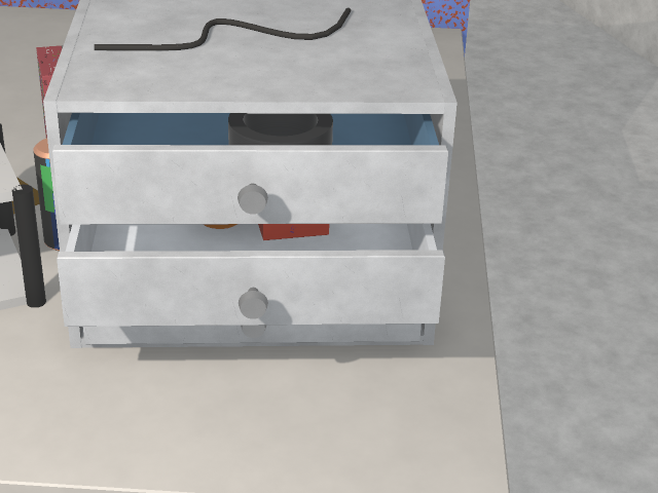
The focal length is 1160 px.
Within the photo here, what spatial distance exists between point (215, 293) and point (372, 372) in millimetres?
225

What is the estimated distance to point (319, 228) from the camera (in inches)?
49.40

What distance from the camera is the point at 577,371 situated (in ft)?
8.665

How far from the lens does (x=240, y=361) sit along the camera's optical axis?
1.245 meters

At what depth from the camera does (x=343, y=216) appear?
1.099 meters

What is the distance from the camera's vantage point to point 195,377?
1219 millimetres

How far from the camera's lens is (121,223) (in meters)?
1.090

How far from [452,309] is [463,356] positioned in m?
0.089

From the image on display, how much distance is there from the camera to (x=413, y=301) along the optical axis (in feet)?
3.658

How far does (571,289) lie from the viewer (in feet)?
9.603

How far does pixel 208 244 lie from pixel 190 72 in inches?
7.38

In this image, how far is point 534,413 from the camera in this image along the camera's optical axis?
251.1 centimetres

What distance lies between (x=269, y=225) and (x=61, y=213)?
0.803 ft

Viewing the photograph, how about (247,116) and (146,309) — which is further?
(247,116)

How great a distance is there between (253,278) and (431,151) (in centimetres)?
20.4

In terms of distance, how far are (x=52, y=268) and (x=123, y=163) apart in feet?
1.223

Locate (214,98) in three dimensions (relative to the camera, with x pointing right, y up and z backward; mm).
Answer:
(-110, 143, -1118)

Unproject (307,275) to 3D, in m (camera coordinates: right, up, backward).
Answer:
(-0.020, -0.028, -1.092)

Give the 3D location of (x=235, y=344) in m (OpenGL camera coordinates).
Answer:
(-0.101, -0.107, -1.265)
